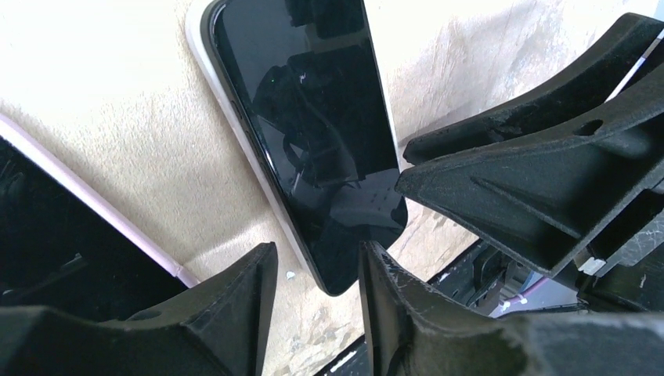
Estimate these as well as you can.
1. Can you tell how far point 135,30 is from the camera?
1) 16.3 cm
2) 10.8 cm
2) 10.8 cm
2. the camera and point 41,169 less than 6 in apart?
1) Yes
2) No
1) Yes
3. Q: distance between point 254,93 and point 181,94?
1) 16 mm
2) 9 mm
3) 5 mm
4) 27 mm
4) 27 mm
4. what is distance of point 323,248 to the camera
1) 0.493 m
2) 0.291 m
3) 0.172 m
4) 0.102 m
3) 0.172 m
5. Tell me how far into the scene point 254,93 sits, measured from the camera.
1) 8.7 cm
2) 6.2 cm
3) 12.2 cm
3) 12.2 cm
